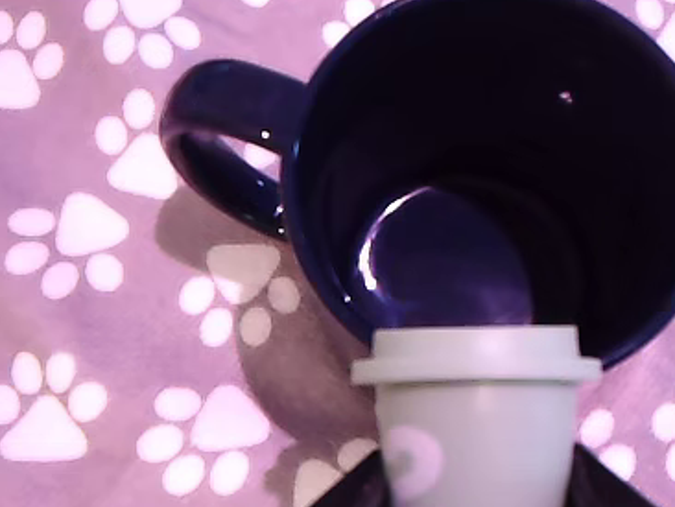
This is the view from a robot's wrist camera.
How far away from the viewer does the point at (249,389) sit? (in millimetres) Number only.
241

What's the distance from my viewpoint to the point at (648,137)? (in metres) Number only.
0.174

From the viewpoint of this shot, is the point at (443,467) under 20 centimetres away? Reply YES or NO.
YES

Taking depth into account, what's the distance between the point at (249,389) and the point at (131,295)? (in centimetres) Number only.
4.5

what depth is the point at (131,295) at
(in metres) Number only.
0.251

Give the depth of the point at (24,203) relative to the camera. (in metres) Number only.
0.261

